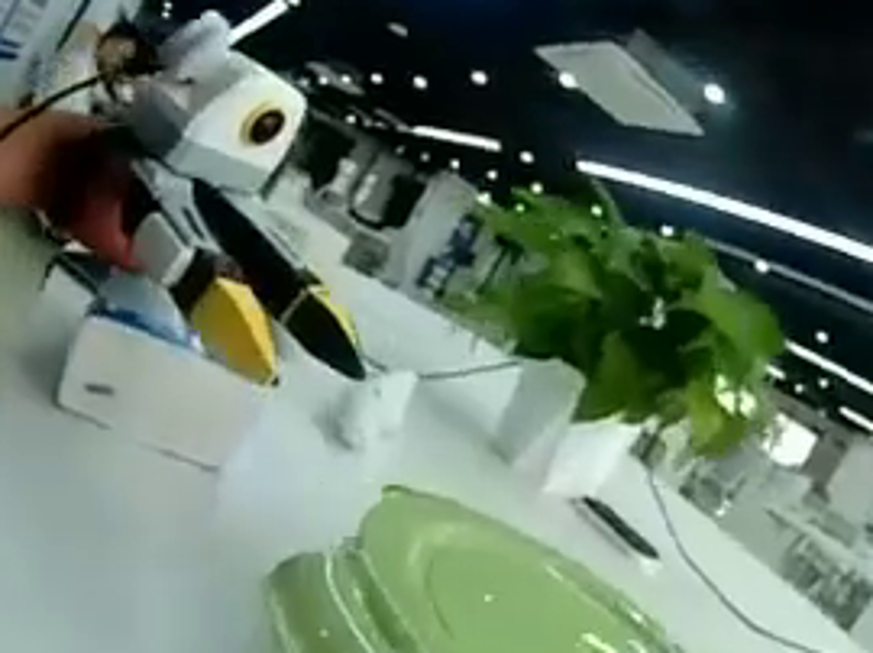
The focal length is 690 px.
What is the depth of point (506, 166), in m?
5.635
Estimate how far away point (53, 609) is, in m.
0.189
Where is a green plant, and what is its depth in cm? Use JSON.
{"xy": [625, 302], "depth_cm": 62.5}
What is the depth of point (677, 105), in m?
3.674
